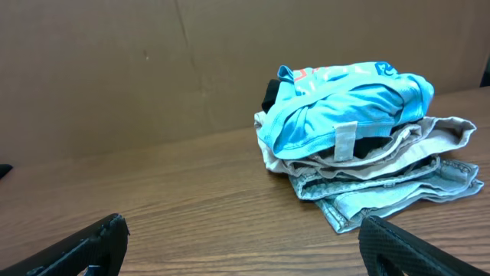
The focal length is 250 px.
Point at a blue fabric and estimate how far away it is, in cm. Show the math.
Location: (360, 92)
Edge pixels: (267, 113), (428, 106)
Size in pixels = √((428 − 267)² + (113 − 106)²) = 161 px
Actual size ≈ 20.2 cm
Depth = focal length × actual size / size in pixels = 250 × 20.2 / 161 = 31.4 cm
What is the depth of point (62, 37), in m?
0.538
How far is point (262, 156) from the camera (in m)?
0.497
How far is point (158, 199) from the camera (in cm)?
44.2
